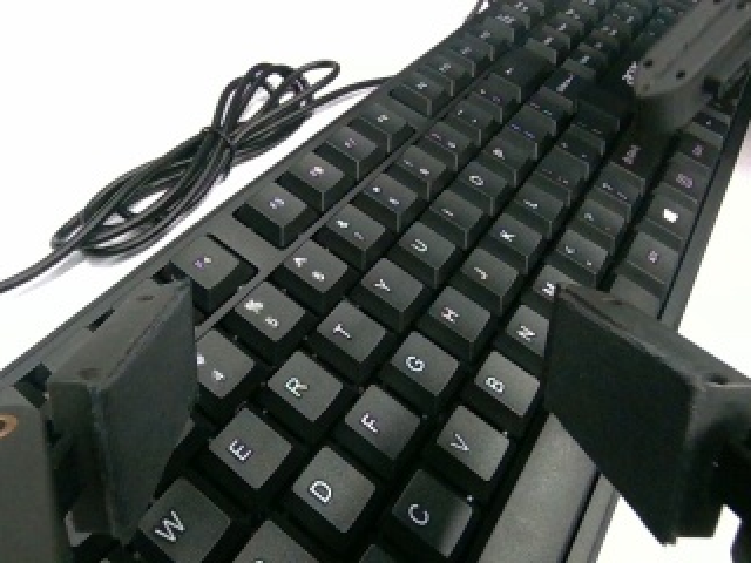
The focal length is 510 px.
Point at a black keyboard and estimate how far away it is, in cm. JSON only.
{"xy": [437, 270], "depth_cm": 14.6}
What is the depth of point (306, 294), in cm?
13.6
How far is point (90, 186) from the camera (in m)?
0.17
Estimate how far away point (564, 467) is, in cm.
11.9
